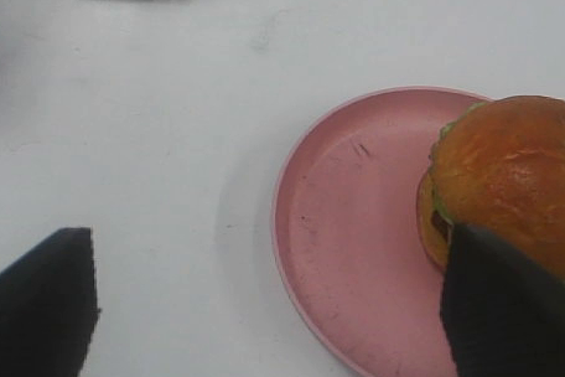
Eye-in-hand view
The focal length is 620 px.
- Camera view: the burger seen at column 535, row 179 left or right of the gripper?
- Right
- How far past the fingertips, in the pointing direction, is the pink plate seen at column 356, row 235 in centimetres? Roughly is fine. Spell it out.
- Twenty-four centimetres
- how much further forward from the fingertips to the burger seen at column 535, row 179
Report lengths in centimetres. Roughly is fine. Spell it out.
- Fourteen centimetres
- How far to the left or right of where the gripper is pointing is the pink plate seen at column 356, row 235 in centimetres? Roughly is fine. Spell it out.
- Right: six centimetres
